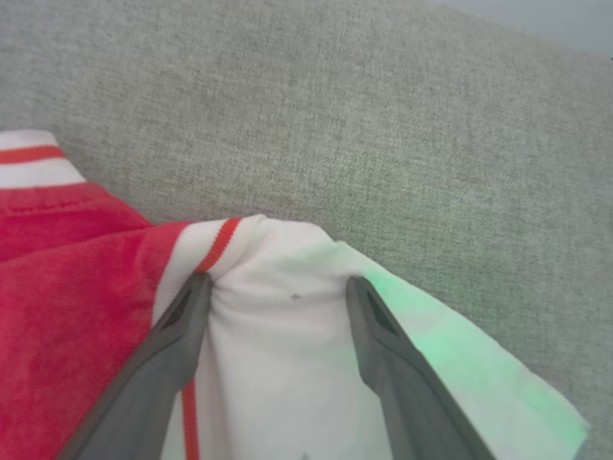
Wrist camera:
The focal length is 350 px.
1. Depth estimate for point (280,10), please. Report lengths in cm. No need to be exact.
around 14 centimeters
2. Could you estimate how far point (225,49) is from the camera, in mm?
around 126 millimeters
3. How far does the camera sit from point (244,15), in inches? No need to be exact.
around 5 inches
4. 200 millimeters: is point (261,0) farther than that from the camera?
no
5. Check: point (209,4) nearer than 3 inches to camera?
no
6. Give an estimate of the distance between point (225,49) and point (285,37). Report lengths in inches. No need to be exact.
around 1 inch
